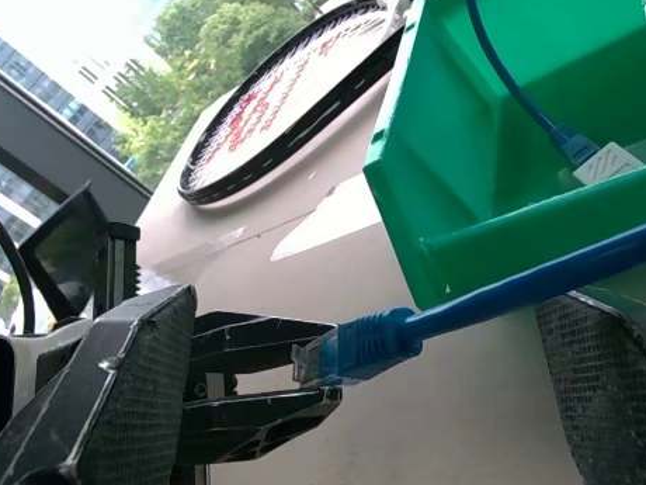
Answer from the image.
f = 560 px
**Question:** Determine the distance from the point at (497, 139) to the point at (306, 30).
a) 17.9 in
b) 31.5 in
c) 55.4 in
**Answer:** a

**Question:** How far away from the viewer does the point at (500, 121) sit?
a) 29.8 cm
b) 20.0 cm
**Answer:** a

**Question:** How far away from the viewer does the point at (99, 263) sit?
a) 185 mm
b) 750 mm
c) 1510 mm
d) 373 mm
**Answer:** a

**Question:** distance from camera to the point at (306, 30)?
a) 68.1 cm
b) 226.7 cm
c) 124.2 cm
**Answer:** a

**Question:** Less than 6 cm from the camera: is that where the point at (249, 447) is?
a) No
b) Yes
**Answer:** a

